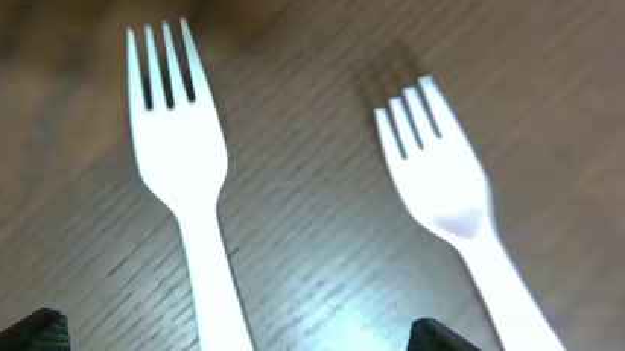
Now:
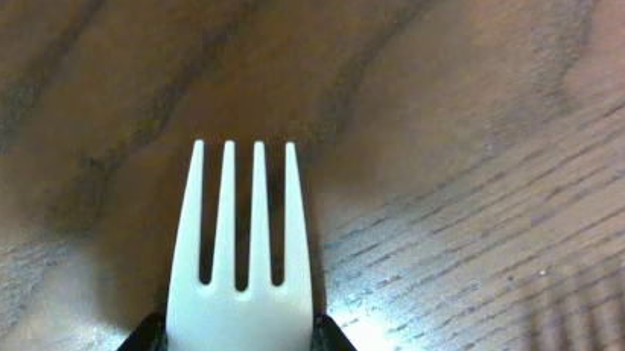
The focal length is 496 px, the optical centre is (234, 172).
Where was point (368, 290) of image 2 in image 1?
[254, 92]
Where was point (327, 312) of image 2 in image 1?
[228, 111]
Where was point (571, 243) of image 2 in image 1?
[370, 35]
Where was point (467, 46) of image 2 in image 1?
out of view
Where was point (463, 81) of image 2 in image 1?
out of view
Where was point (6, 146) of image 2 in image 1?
[18, 43]
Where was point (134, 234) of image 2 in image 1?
[105, 84]
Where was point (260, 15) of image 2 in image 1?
out of view
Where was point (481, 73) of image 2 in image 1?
out of view
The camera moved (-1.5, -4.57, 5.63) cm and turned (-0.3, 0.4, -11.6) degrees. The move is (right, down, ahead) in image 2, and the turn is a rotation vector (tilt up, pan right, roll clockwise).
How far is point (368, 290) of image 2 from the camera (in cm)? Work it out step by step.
Match in image 1: (254, 92)
Lens distortion: small
Without the rotation = (254, 92) rotated by (0.3, -0.4, 11.6) degrees = (267, 95)
Disparity in y = 95 - 290 = -195 px
Pixels from centre = 95 - 172 = -77 px
Depth = (focal length * move down - pixels from centre * move ahead) / disparity = (496 * (-4.57) - (-77) * 5.63) / (-195) = (-2266.72 - (-433.51)) / (-195) = -1833.21 / (-195) = 9.4 cm
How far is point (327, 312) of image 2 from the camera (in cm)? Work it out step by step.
Match in image 1: (228, 111)
Lens distortion: small
Without the rotation = (228, 111) rotated by (0.3, -0.4, 11.6) degrees = (237, 108)
Disparity in y = 108 - 312 = -204 px
Pixels from centre = 108 - 172 = -64 px
Depth = (focal length * move down - pixels from centre * move ahead) / disparity = (496 * (-4.57) - (-64) * 5.63) / (-204) = (-2266.72 - (-360.32)) / (-204) = -1906.4 / (-204) = 9.3 cm
